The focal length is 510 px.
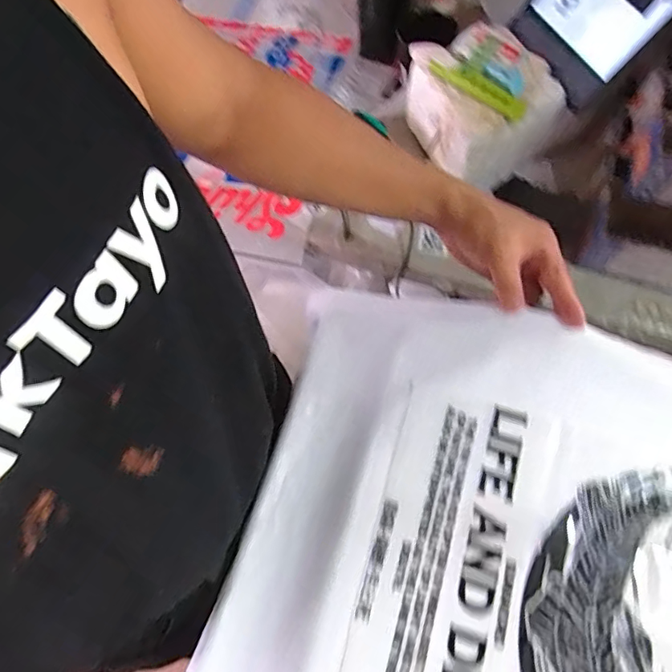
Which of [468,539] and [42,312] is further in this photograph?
[468,539]

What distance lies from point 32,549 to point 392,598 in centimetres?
26.8

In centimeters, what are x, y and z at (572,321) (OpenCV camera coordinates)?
(20.5, -1.3, 43.8)

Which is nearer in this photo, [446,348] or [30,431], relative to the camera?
[30,431]

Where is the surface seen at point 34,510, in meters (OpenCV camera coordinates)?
(-0.120, 0.069, 0.212)

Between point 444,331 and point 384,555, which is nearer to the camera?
point 384,555

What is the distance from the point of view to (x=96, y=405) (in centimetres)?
22.7

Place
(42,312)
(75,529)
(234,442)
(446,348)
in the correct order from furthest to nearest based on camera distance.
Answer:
(446,348), (234,442), (75,529), (42,312)

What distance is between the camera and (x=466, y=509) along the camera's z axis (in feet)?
1.360

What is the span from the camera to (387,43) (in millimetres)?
718

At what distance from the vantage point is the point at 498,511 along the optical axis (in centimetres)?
41.2

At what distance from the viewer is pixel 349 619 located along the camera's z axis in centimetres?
39.3

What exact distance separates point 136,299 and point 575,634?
15.12 inches

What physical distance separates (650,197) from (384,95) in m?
0.392

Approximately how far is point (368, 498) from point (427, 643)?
0.107 meters

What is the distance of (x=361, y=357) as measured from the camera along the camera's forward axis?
0.466 m

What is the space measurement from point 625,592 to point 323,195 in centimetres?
39.2

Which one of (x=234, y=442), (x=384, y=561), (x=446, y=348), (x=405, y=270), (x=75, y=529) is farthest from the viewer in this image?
(x=405, y=270)

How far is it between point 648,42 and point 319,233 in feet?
1.474

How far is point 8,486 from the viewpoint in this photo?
0.641 ft

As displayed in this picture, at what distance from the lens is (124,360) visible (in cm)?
22.9

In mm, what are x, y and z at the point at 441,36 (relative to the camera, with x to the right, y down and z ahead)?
(134, -377, 622)

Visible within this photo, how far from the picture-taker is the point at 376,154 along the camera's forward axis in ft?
1.394
